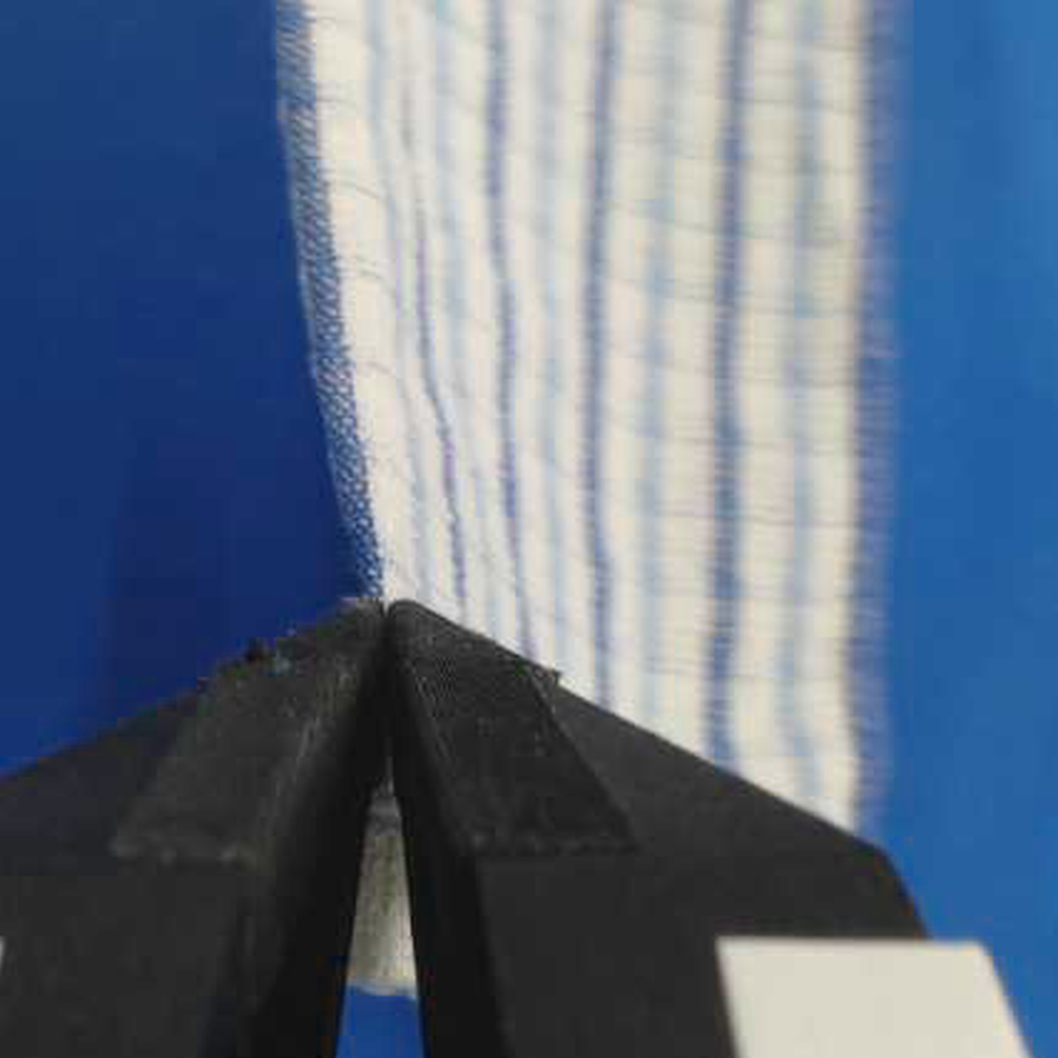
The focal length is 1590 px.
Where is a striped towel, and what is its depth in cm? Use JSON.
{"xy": [586, 217], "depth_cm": 26.7}
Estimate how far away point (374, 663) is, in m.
0.148
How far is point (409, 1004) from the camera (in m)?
0.245
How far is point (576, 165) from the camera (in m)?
0.267
